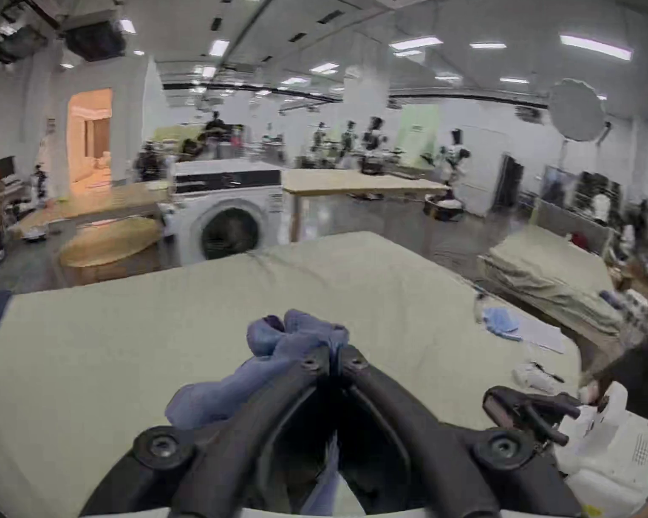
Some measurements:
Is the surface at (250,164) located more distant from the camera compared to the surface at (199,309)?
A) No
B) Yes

B)

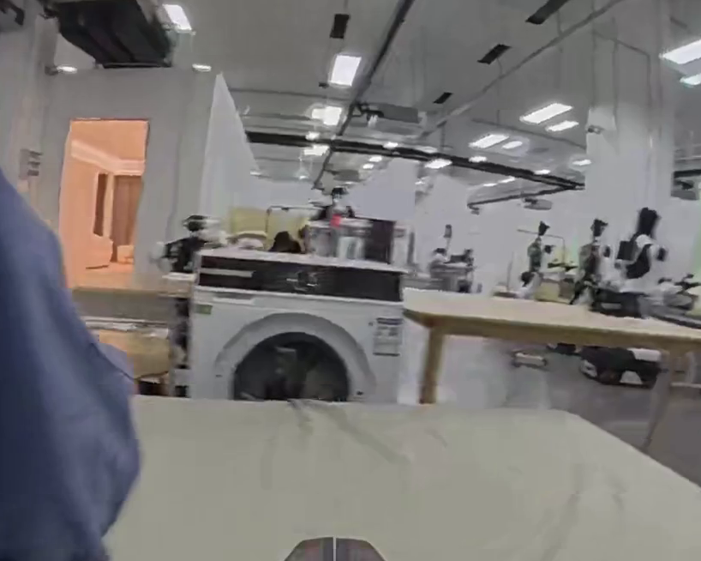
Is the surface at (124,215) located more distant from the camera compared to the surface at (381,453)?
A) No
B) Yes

B)

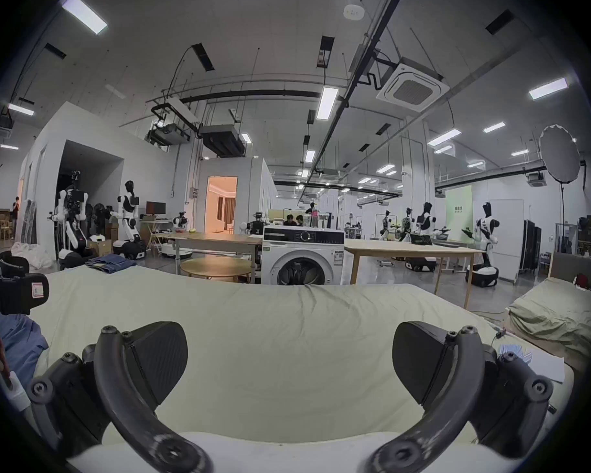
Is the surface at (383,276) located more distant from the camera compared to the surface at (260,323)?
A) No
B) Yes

B)

